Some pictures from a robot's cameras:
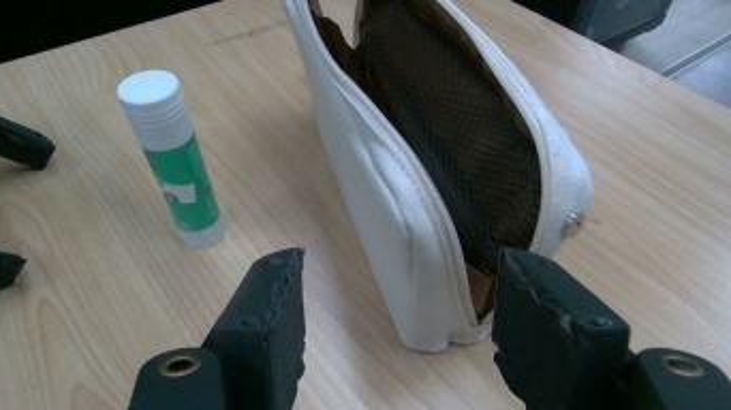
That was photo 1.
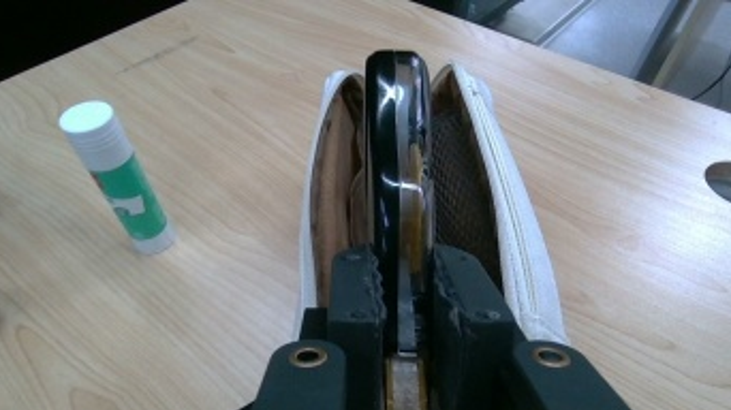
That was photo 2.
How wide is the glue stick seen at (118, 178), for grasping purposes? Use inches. 0.9 inches.
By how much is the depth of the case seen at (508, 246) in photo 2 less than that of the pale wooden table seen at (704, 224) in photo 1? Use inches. 5.1 inches.
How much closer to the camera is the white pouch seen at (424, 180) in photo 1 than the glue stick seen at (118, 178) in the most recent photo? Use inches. 3.3 inches.
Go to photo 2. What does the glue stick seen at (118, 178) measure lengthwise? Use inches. 3.8 inches.
